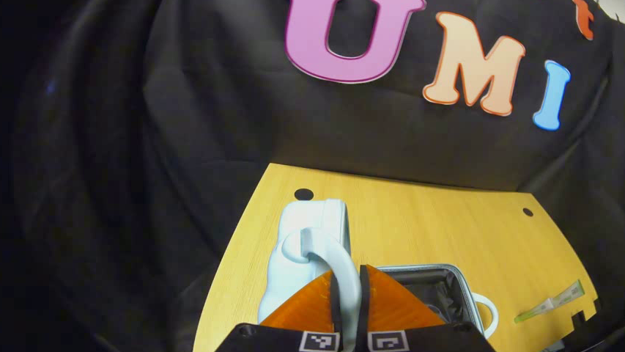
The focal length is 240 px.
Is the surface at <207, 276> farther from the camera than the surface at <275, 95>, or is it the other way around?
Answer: surface at <207, 276>
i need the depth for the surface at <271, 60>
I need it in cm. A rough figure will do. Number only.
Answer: 40
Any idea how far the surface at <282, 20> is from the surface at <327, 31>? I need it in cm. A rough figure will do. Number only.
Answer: 9
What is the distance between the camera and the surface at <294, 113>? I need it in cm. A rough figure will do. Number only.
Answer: 48
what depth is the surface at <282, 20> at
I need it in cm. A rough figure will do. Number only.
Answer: 33
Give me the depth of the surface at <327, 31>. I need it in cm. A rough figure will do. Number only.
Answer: 34
